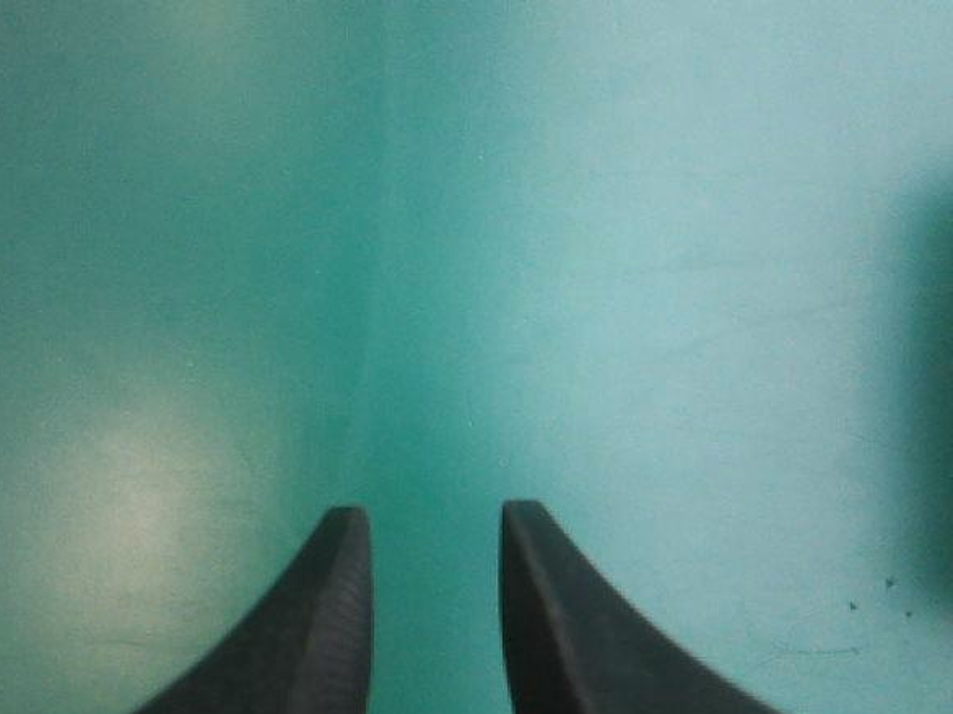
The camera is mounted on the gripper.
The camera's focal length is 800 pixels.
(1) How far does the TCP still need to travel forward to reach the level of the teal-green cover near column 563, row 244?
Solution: Approx. 0.15 meters
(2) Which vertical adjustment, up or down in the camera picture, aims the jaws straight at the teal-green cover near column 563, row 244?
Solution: Up
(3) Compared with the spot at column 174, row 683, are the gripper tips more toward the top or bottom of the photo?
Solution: Top
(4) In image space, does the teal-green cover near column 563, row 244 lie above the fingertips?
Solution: Yes
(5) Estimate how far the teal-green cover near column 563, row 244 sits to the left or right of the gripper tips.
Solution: Right: 0.04 meters
